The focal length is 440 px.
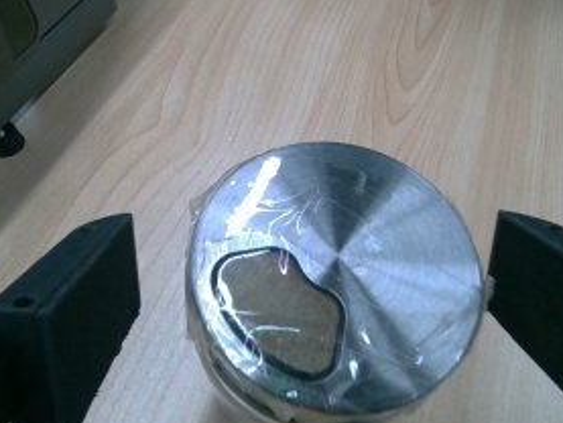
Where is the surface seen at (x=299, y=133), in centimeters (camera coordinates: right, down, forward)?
(1.3, -5.5, 30.8)

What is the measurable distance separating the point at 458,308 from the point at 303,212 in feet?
0.129

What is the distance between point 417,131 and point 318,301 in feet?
0.840

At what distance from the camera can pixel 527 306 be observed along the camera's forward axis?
0.091 meters

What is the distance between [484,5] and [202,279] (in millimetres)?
439

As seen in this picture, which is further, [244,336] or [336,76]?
[336,76]

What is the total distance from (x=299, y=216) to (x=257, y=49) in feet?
0.933

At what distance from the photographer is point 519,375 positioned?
0.232 metres

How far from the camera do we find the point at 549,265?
0.083m

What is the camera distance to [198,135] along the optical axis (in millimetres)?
300

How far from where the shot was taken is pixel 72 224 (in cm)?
25.7

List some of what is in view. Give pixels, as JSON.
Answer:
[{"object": "film-wrapped steel lid", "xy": [332, 275]}]

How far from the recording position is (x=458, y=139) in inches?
12.62

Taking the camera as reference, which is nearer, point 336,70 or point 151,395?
point 151,395

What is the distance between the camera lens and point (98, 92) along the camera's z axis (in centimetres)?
31.6

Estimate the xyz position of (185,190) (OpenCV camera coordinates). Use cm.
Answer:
(-6.0, -1.3, 27.4)

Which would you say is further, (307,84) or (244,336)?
(307,84)

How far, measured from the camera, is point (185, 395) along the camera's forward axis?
0.210 meters
